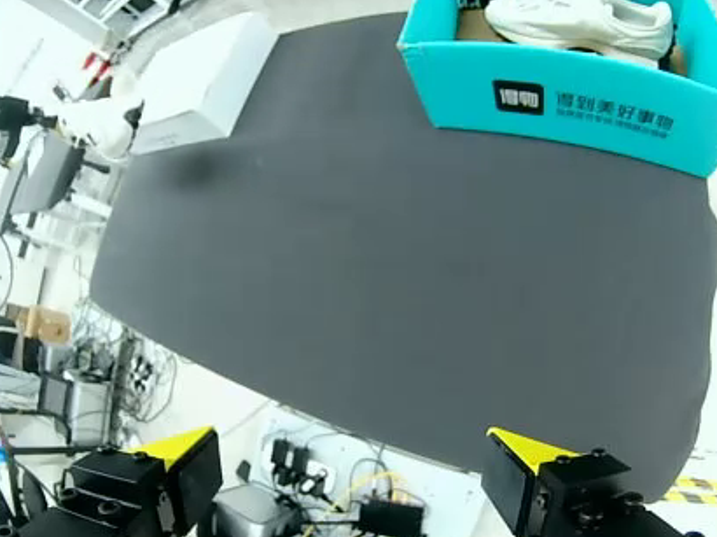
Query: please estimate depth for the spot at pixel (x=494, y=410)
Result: 36.2 cm
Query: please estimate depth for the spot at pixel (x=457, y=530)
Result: 85.8 cm
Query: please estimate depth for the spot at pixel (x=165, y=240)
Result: 66.3 cm
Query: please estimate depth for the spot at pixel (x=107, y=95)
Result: 135.1 cm
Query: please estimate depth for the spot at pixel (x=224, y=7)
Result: 262.9 cm
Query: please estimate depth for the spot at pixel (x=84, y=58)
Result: 323.0 cm
